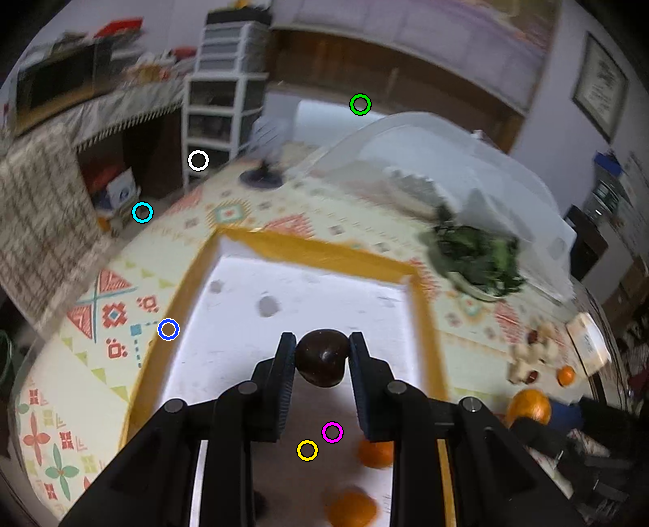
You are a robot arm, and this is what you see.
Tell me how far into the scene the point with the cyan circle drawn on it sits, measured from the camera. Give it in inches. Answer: approximately 49.5 in
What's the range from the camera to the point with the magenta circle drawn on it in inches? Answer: approximately 6.5 in
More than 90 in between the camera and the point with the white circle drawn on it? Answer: no
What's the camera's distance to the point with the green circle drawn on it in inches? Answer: approximately 45.0 in
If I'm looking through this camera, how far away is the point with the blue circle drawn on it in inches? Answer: approximately 6.4 in
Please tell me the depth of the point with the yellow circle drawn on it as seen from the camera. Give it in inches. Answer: approximately 6.0 in
